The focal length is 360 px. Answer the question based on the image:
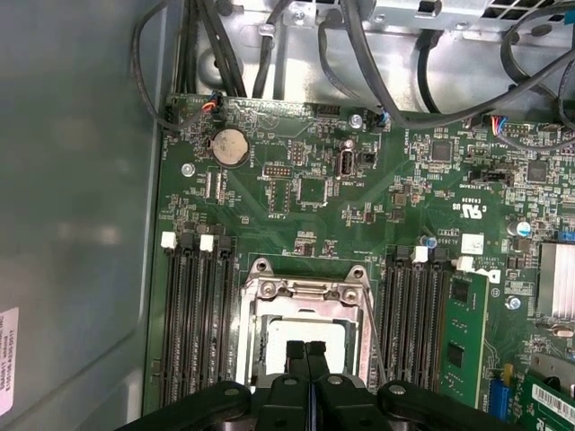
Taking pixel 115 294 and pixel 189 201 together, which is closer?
pixel 115 294

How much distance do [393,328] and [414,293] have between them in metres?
0.024

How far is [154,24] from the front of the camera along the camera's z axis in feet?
0.611

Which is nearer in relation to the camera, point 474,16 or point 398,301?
point 474,16

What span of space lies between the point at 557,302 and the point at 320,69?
192mm

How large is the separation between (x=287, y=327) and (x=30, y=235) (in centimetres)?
13.2

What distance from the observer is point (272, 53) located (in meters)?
0.221

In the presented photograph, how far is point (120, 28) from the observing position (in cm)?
15.1

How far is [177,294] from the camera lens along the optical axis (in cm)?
20.2

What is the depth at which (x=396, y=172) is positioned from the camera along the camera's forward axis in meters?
0.207

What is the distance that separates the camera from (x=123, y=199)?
0.551 ft

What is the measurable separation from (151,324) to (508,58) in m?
0.250

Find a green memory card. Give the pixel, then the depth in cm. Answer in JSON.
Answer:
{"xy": [467, 335], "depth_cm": 18.2}

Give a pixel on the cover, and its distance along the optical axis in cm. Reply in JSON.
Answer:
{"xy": [305, 289], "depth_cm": 19.9}

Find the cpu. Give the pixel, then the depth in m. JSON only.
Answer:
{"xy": [337, 339], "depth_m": 0.197}

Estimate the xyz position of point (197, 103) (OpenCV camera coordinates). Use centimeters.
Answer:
(-5.1, -6.7, 20.6)

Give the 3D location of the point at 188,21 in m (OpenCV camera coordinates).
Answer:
(-0.060, -0.122, 0.218)

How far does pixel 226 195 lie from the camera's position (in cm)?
20.5

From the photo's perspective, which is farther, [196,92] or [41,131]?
[196,92]

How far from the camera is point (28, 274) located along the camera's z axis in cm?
10.6
